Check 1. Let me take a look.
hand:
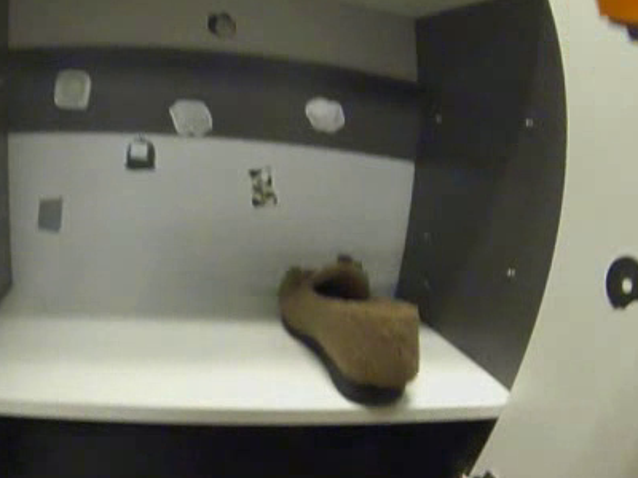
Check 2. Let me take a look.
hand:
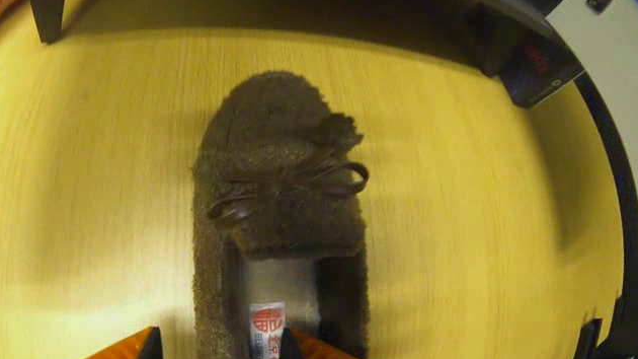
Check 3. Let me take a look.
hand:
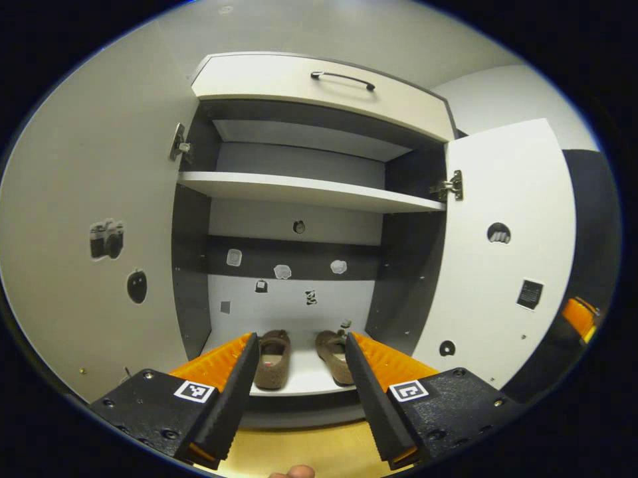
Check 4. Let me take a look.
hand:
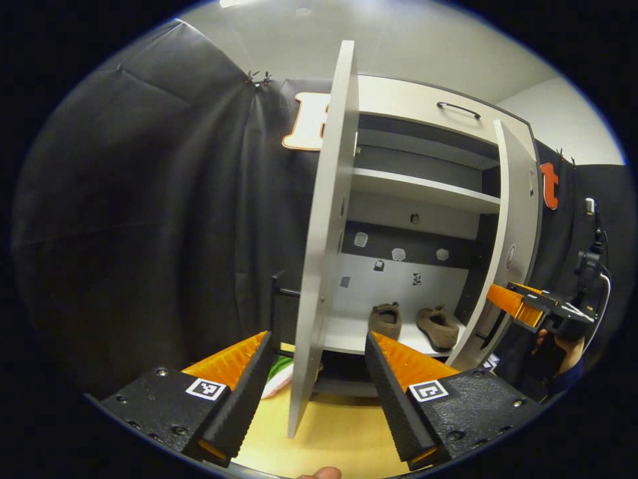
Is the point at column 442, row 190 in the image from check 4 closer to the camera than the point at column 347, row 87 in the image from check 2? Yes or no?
no
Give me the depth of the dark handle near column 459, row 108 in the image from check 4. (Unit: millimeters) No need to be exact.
approximately 326 mm
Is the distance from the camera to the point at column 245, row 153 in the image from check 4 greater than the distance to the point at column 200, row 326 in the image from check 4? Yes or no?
yes
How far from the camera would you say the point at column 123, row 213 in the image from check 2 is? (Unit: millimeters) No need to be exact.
approximately 173 mm
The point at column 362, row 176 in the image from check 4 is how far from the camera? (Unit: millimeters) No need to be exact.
approximately 422 mm
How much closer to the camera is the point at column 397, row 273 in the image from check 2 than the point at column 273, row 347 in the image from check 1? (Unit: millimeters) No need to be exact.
264 mm
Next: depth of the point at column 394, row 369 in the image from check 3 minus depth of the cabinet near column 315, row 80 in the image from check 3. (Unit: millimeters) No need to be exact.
approximately -172 mm
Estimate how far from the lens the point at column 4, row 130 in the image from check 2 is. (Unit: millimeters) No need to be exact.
approximately 158 mm
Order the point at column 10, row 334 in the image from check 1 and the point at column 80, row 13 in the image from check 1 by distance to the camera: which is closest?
the point at column 10, row 334 in the image from check 1
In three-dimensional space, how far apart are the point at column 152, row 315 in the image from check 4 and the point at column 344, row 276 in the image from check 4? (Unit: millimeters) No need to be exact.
approximately 593 mm
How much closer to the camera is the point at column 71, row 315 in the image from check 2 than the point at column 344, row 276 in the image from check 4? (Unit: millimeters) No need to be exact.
560 mm
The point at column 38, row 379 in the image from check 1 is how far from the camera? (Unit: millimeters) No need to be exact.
approximately 330 mm
